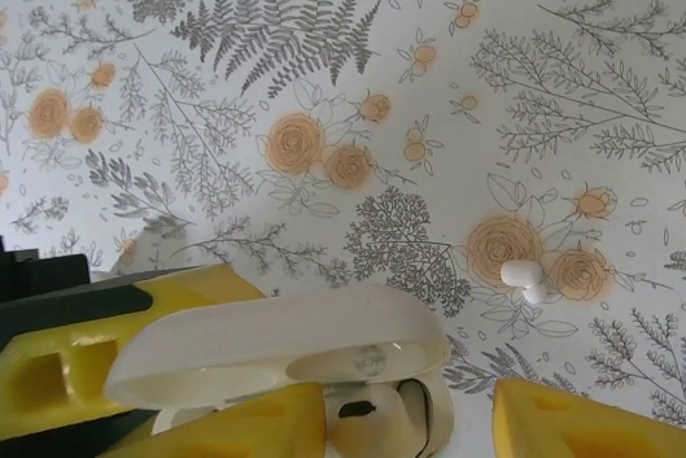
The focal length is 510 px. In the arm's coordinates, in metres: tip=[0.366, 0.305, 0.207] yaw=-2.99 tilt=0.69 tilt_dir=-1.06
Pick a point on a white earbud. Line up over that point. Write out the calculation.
White earbud: at (521, 274)
Going straight down, the gripper lands at: (415, 401)
Error right in the image ≈ 0.013 m
Error up in the image ≈ 0.037 m
Image right, in the arm's axes = (cos(yaw), sin(yaw)) = (cos(-2.99), sin(-2.99)) = (-0.989, -0.151)
Image up, in the arm's axes = (-sin(yaw), cos(yaw)) = (0.151, -0.989)
Move = error right × image right + error up × image up = 0.013 × (-0.989, -0.151) + 0.037 × (0.151, -0.989) = (-0.007, -0.039) m
Goal = tip + move = (0.366, 0.305) + (-0.007, -0.039) = (0.359, 0.266) m
Distance to move = √((-0.007)² + (-0.039)²) = 0.040 m
Lined up before moving (within 0.02 m)? 0.040 ≥ 0.02, so no
